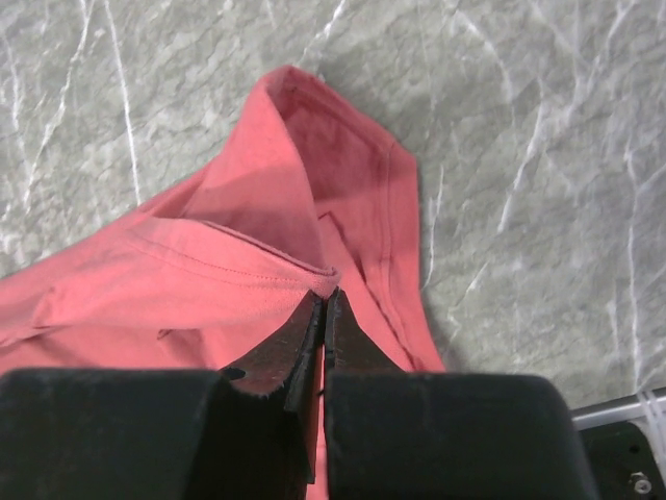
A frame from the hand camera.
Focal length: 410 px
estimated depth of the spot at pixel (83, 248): 34.0 cm
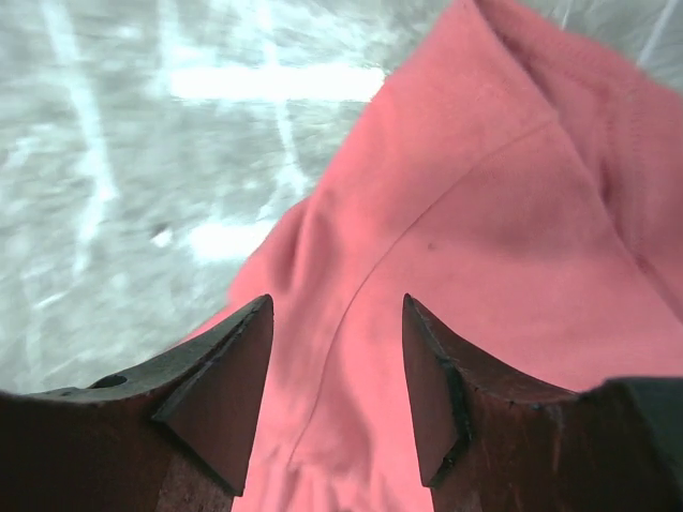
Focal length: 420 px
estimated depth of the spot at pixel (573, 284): 18.8 cm
